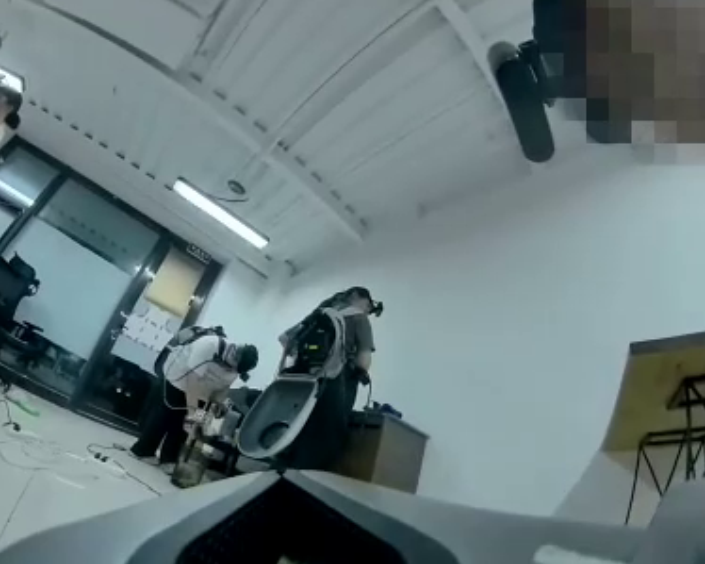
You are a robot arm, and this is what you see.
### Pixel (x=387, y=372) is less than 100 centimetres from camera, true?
no

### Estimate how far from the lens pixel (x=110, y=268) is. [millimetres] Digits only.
2622

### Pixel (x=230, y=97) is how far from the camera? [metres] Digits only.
2.255

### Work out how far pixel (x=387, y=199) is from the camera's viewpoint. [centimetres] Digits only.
304.7

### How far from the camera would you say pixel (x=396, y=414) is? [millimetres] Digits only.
1427

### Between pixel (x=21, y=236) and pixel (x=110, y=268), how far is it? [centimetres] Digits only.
116.2

